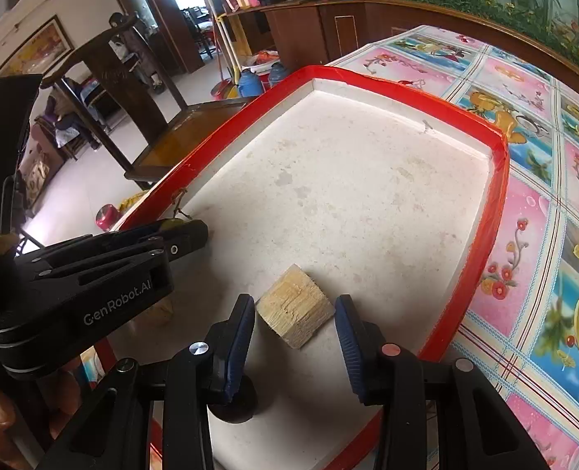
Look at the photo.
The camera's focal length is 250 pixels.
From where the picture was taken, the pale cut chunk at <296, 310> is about 10.8 cm away.
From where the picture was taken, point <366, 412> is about 9.7 cm away.
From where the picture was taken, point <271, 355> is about 12.1 cm away.
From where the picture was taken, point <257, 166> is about 19.3 cm away.
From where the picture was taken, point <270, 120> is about 21.7 cm away.
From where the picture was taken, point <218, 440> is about 10.1 cm away.
